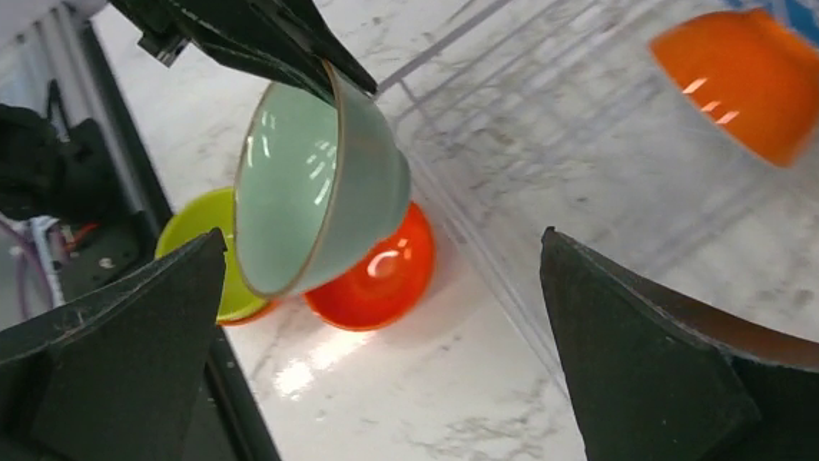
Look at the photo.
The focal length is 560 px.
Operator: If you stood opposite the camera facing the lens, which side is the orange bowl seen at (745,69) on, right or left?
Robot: Left
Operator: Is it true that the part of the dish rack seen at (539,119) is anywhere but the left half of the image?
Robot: Yes
